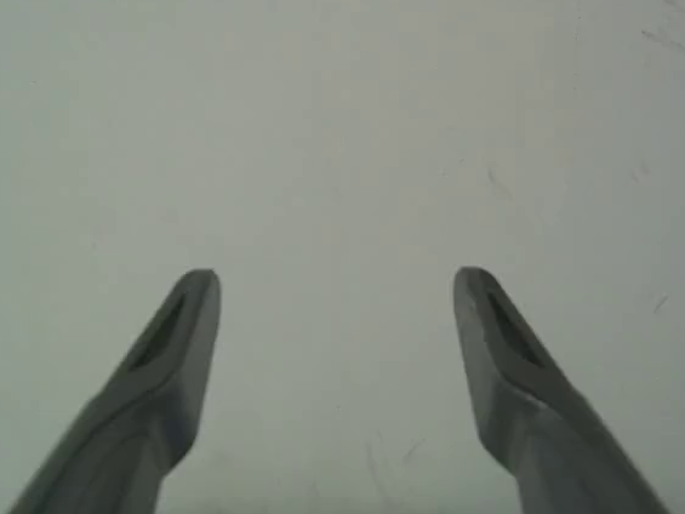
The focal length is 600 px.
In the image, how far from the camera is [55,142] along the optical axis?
459 millimetres

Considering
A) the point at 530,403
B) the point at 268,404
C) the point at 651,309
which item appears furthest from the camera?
the point at 268,404

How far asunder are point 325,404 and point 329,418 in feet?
0.047

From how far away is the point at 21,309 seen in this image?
1.689ft

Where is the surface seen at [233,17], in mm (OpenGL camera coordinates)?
(-77, 170, -409)

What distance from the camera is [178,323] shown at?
0.094 meters

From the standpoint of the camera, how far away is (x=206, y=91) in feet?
1.409

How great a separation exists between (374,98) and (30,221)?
29.5 centimetres

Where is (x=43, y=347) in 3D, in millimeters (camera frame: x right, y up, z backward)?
(-257, -77, -525)

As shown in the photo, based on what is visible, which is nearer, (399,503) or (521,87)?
(521,87)

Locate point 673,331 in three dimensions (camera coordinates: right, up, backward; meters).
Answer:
(0.248, -0.056, -0.445)

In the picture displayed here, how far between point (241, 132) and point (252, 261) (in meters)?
0.101

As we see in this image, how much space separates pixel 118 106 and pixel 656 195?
39.8 centimetres

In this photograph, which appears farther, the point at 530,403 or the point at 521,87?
the point at 521,87

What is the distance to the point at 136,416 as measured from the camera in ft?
0.256

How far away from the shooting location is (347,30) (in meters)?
0.402

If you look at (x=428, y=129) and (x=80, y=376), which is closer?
(x=428, y=129)

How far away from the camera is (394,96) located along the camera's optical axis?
0.412 metres

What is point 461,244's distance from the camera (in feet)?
1.454

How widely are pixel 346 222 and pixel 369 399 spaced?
0.506 feet

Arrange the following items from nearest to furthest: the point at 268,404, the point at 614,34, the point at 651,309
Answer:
the point at 614,34 → the point at 651,309 → the point at 268,404

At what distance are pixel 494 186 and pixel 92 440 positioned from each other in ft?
1.261

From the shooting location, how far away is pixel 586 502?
0.067 meters
